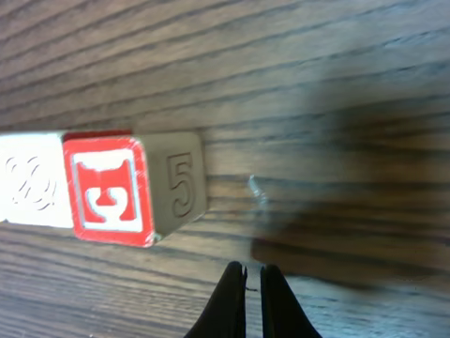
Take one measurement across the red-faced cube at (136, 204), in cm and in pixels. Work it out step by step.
Real size ≈ 3.0 cm
Edges: (132, 136), (139, 245)
Size in the image = sqrt((139 - 132)^2 + (245 - 136)^2) = 109 px
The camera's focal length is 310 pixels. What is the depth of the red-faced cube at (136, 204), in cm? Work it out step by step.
Depth = focal length * real size / size in the image = 310 * 3.0 / 109 = 8.5 cm
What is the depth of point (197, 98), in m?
0.105
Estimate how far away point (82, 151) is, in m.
0.086
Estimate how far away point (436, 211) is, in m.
0.086
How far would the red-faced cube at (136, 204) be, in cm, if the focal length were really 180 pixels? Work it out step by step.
Depth = focal length * real size / size in the image = 180 * 3.0 / 109 = 5.0 cm
